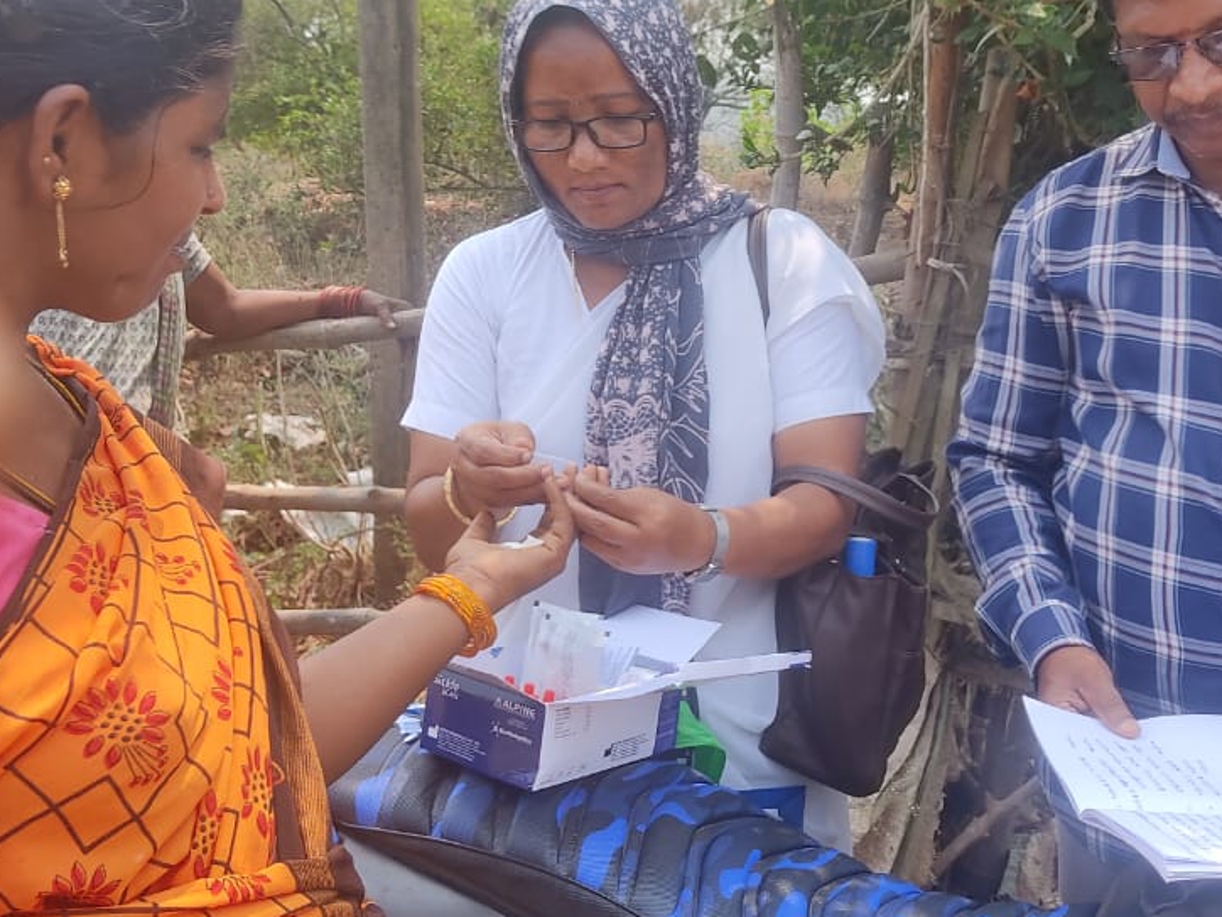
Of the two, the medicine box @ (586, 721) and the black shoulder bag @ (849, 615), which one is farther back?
The black shoulder bag.
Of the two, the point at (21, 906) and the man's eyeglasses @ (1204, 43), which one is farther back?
The man's eyeglasses @ (1204, 43).
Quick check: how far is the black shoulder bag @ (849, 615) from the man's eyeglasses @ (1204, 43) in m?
Around 0.53 m.
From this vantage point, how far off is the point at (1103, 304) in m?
Around 1.27 m.
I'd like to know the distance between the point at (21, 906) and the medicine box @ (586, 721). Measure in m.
Around 0.41 m.
